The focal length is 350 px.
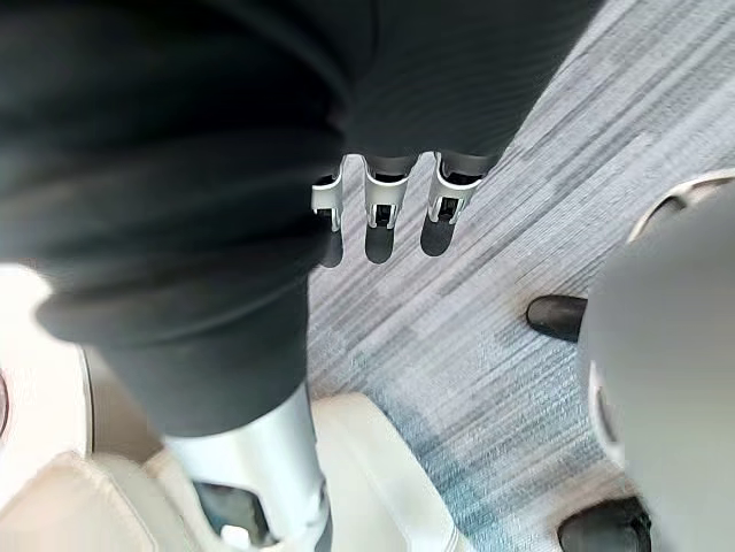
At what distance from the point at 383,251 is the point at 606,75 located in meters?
0.576

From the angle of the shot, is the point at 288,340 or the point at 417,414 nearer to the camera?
the point at 288,340

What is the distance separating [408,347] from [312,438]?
53.5 cm

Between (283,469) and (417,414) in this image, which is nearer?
(283,469)

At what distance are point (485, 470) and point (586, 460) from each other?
5.62 inches

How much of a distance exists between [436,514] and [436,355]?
0.225m

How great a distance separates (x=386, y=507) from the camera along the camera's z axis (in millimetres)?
403

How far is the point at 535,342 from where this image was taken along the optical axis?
0.533 metres

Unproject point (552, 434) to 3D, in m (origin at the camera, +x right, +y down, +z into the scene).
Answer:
(0.287, 0.212, 0.515)

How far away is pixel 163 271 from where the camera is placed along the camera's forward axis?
0.170 ft

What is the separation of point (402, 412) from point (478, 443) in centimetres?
12.7

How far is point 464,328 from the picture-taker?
570 mm

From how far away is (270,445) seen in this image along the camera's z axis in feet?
0.220

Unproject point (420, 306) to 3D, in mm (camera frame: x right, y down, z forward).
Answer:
(108, 27, 599)

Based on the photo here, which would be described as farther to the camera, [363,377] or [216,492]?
[363,377]

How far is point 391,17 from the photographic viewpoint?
52mm

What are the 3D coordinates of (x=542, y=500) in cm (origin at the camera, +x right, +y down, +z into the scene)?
(27.6, 31.4, 52.1)

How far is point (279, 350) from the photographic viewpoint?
0.065 m

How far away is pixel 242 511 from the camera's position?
0.068 m

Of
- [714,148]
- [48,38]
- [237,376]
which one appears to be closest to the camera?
[48,38]

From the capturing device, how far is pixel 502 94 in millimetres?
74

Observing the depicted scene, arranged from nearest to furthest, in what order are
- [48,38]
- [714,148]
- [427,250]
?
1. [48,38]
2. [427,250]
3. [714,148]

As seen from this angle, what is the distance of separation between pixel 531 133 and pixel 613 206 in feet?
0.546
